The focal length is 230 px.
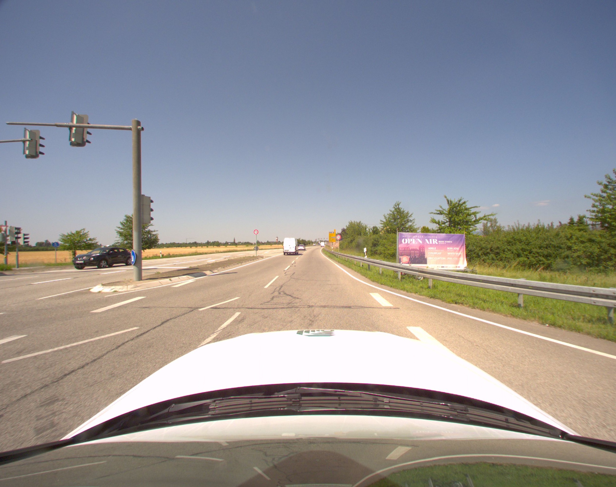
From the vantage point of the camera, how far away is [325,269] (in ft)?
46.8

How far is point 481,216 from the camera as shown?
1965 centimetres

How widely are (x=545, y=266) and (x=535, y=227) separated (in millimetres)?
3325

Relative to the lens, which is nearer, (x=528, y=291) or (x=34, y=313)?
(x=528, y=291)

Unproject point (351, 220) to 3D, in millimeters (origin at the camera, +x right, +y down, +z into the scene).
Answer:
(9784, -5385, 57608)

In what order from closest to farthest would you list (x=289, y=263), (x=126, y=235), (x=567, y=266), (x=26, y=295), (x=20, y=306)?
1. (x=20, y=306)
2. (x=26, y=295)
3. (x=567, y=266)
4. (x=289, y=263)
5. (x=126, y=235)

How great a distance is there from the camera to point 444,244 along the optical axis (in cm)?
1123

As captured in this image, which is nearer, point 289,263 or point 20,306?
point 20,306

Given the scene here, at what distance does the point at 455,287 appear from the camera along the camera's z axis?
814cm

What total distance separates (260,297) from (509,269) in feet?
47.4

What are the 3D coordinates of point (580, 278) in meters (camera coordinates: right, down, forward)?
(10.72, 1.44, 9.21)

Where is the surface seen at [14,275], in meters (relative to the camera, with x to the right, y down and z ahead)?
(-17.73, 1.97, 13.71)

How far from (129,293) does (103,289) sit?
3.76ft

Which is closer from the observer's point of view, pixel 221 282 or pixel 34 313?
pixel 34 313

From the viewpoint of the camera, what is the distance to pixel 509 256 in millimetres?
14817

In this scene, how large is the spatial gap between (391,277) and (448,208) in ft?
46.4

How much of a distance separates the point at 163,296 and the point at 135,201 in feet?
14.6

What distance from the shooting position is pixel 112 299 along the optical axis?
668cm

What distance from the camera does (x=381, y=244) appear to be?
90.9ft

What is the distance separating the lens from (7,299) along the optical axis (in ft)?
22.4

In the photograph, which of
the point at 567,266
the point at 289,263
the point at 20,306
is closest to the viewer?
the point at 20,306

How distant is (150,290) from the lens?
26.0 ft

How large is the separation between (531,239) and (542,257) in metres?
1.54
